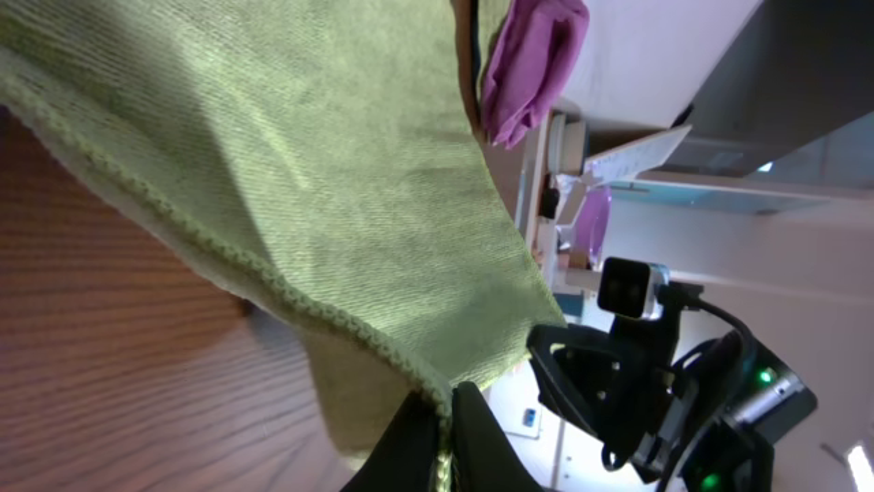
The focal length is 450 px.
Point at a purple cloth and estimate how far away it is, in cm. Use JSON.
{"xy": [541, 36], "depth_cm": 42.5}
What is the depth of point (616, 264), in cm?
32.8
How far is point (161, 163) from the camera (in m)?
0.14
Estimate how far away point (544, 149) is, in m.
1.27
